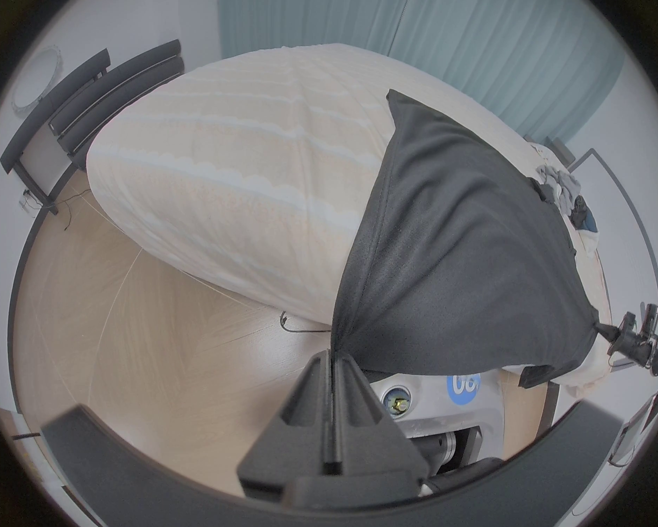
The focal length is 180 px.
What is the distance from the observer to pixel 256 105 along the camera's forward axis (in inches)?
6.93

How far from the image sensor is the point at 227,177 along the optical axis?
5.27 inches

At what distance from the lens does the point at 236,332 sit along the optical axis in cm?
45.5

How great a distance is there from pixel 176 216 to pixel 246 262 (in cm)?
9.3

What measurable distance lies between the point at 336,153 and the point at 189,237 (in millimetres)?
181

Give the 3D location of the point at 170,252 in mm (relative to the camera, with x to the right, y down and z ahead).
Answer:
(-263, -18, 240)

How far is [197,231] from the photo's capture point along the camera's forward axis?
0.155 m

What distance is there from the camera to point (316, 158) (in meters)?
0.151

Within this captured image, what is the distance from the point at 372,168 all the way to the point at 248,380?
544mm

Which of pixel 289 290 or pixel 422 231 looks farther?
pixel 289 290

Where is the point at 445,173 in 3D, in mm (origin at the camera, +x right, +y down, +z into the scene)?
(130, -101, 169)

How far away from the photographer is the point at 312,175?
144mm

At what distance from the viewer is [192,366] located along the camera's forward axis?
0.398m

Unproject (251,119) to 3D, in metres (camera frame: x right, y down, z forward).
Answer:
(-0.088, -0.164, 0.162)

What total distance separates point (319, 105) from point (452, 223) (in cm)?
22.5

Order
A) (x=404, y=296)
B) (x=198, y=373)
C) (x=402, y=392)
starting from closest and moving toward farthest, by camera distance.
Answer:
(x=404, y=296), (x=402, y=392), (x=198, y=373)

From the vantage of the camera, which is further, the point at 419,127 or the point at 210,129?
the point at 419,127

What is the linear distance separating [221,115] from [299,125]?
10.2 centimetres

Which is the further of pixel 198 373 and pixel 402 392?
pixel 198 373

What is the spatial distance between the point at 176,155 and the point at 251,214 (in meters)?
0.115

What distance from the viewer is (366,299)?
12.8 centimetres

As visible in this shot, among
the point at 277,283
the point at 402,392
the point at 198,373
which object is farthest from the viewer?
the point at 198,373

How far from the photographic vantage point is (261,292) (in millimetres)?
230
